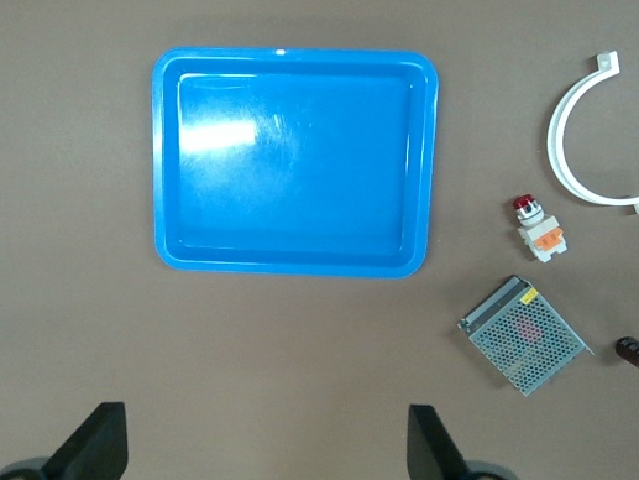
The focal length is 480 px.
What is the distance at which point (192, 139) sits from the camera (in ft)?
1.94

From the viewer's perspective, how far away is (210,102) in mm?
584

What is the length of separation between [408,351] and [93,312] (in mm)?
423

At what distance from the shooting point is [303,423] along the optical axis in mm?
650

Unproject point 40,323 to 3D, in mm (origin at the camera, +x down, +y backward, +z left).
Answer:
(113, -624, 378)

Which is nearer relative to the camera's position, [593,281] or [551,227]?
[551,227]

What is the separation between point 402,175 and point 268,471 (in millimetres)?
445

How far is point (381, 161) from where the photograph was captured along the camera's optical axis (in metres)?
0.60

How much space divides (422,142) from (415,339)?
0.829 feet

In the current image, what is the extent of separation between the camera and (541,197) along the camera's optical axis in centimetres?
60.7

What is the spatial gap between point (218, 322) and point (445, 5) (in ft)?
1.57

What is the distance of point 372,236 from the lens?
61.1cm

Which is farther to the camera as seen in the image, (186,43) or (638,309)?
(638,309)

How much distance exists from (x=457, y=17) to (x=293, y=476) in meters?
0.63

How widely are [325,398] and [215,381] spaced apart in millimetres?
151

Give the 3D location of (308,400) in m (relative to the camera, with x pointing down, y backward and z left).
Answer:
(0.217, -0.645, 0.016)

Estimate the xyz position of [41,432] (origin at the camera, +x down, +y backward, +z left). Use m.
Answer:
(0.272, -0.648, 0.393)

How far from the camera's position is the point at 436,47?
57.9cm

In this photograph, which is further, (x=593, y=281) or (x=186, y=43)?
(x=593, y=281)

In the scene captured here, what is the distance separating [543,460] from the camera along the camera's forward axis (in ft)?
2.17

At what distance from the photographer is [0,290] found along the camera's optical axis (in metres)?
0.62
